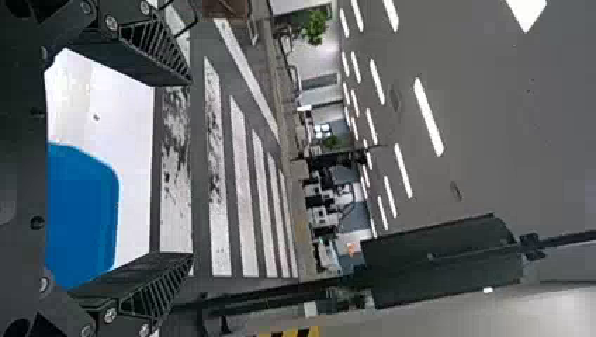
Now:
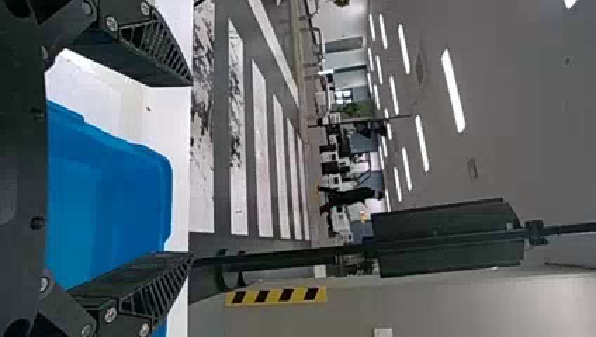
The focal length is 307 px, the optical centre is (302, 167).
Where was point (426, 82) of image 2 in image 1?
[401, 111]
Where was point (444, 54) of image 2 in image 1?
[416, 83]
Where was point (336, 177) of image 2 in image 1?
[321, 210]
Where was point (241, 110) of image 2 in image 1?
[219, 144]
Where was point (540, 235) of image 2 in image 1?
[537, 248]
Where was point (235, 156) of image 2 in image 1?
[214, 191]
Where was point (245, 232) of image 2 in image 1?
[228, 272]
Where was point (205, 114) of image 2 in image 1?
[182, 148]
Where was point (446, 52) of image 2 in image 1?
[417, 82]
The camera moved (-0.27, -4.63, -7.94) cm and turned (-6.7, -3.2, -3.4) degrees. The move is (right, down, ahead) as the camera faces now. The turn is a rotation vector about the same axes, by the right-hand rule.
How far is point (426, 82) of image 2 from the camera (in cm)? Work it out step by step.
Same point in image 1: (401, 111)
Lens distortion: small
With the camera's turn undone = (401, 111) rotated by (6.7, 3.2, 3.4) degrees = (428, 78)
Parallax in y = 78 − 82 = -4 px, too small to triangulate
Depth by eye ≈ 593.9 cm
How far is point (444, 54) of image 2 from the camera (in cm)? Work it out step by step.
Same point in image 1: (416, 83)
Lens distortion: small
With the camera's turn undone = (416, 83) rotated by (6.7, 3.2, 3.4) degrees = (447, 48)
Parallax in y = 48 − 54 = -6 px, too small to triangulate
Depth by eye ≈ 464.0 cm
